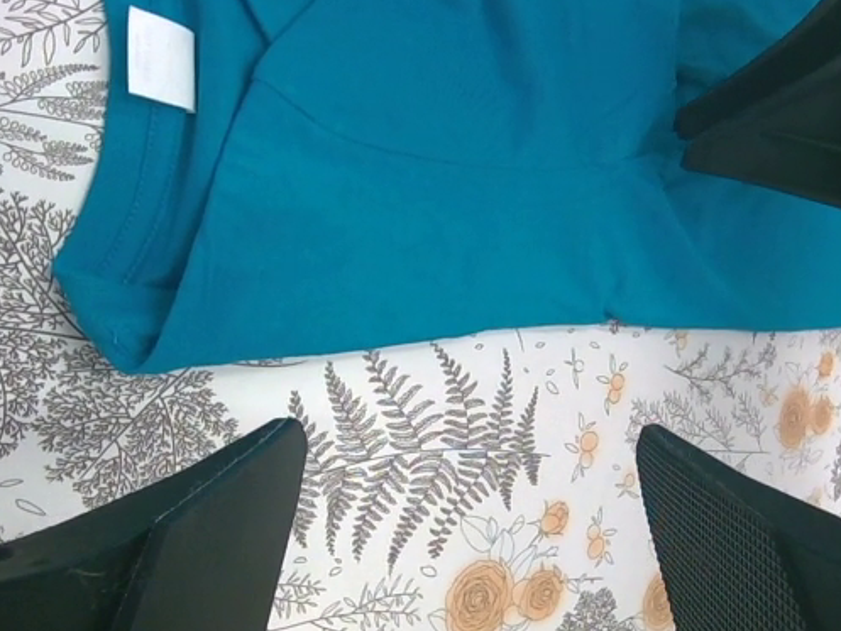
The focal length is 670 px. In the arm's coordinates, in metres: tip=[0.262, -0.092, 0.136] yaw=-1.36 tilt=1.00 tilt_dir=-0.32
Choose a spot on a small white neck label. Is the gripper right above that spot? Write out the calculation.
Small white neck label: pixel (158, 44)
Going straight down, the gripper lands at: (263, 386)
Offset right in the picture ≈ -0.037 m
Offset up in the picture ≈ 0.111 m
Picture right, in the arm's axes = (cos(yaw), sin(yaw)) = (cos(-1.36), sin(-1.36)) = (0.209, -0.978)
Picture up, in the arm's axes = (-sin(yaw), cos(yaw)) = (0.978, 0.209)
Move = offset right · picture right + offset up · picture up = -0.037 · (0.209, -0.978) + 0.111 · (0.978, 0.209) = (0.101, 0.059) m
New position = tip + move = (0.262, -0.092) + (0.101, 0.059) = (0.363, -0.033) m
Length of the move = √(0.101² + 0.059²) = 0.117 m
Lined up (within 0.02 m)? 0.117 ≥ 0.02, so no
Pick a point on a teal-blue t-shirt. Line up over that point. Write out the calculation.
Teal-blue t-shirt: pixel (428, 148)
Going straight down, the gripper lands at: (263, 386)
Offset right in the picture ≈ 0.067 m
Offset up in the picture ≈ 0.095 m
Picture right, in the arm's axes = (cos(yaw), sin(yaw)) = (cos(-1.36), sin(-1.36)) = (0.209, -0.978)
Picture up, in the arm's axes = (-sin(yaw), cos(yaw)) = (0.978, 0.209)
Move = offset right · picture right + offset up · picture up = 0.067 · (0.209, -0.978) + 0.095 · (0.978, 0.209) = (0.107, -0.046) m
New position = tip + move = (0.262, -0.092) + (0.107, -0.046) = (0.369, -0.138) m
Length of the move = √(0.107² + (-0.046)²) = 0.116 m
Lined up to begin with (within 0.02 m)? 0.116 ≥ 0.02, so no
